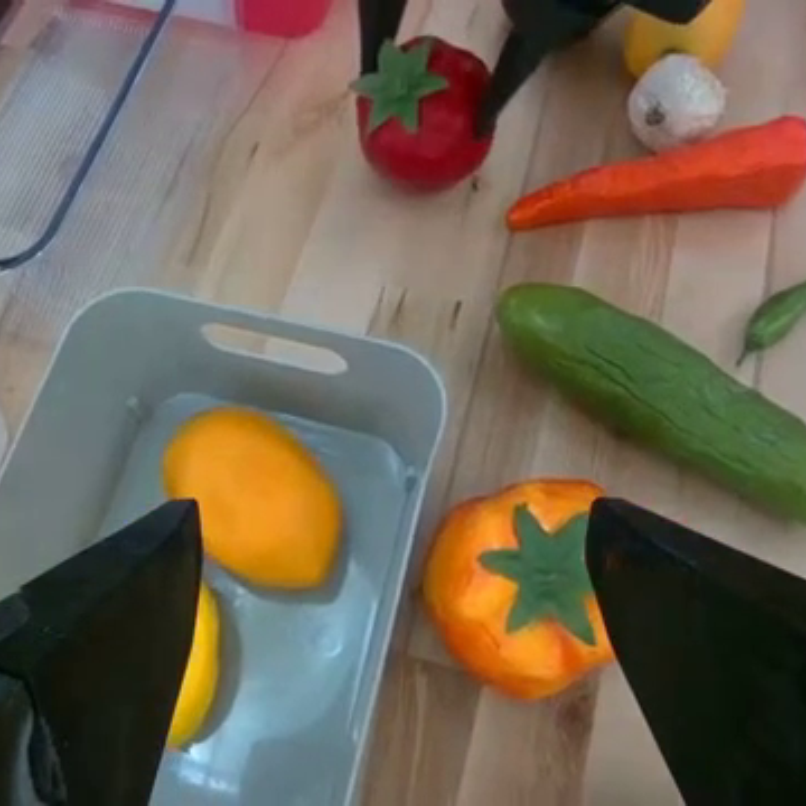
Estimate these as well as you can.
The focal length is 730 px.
To reach the orange-yellow fruit at pixel (249, 493), the orange pepper at pixel (520, 587) would have to move horizontally in the image, toward the left.
best vertical move in the frame to get away from the orange pepper at pixel (520, 587): up
